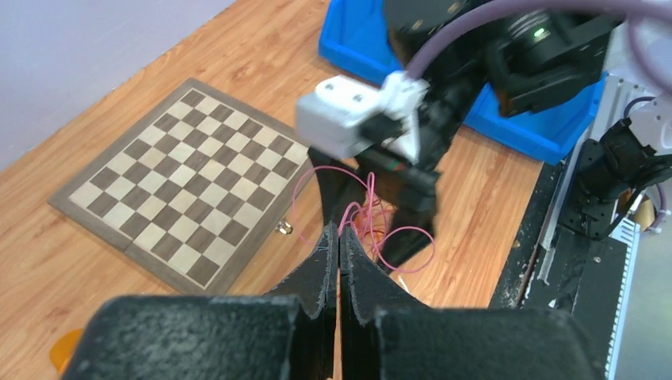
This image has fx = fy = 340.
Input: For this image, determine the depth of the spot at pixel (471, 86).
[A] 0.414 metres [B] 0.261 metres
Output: B
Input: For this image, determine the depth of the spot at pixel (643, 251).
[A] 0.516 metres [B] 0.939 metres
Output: A
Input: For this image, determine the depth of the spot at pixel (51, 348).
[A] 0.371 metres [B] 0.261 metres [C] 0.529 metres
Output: A
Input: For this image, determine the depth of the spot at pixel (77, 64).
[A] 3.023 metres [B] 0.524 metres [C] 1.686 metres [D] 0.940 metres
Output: B
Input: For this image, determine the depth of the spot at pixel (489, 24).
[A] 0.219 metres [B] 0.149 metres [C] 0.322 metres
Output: A
